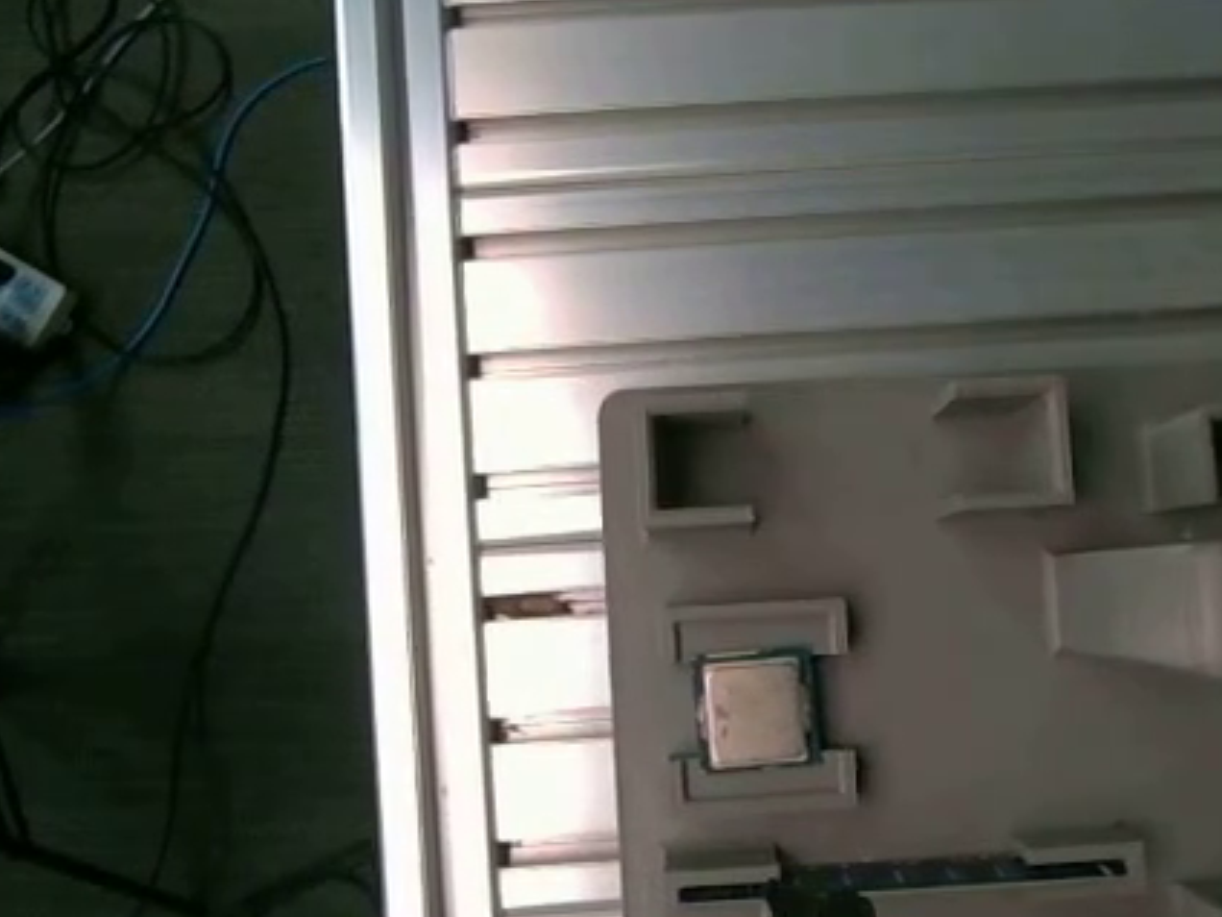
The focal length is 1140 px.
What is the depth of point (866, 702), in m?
0.365
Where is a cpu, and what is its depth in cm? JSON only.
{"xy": [747, 713], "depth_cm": 35.2}
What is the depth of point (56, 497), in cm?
121.9
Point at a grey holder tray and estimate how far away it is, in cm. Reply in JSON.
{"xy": [972, 552], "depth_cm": 36.9}
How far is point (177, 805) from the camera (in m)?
1.208
